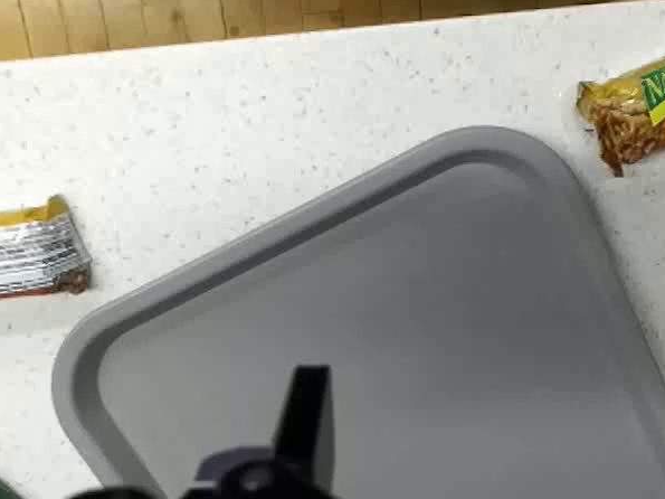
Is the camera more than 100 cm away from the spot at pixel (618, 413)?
No.
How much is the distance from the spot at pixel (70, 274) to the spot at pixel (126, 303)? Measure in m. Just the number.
0.032
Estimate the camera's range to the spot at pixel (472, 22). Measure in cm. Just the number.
40.6
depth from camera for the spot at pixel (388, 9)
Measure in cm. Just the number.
124.9
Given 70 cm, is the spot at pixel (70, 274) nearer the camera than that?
Yes.
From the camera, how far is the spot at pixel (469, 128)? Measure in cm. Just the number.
40.3
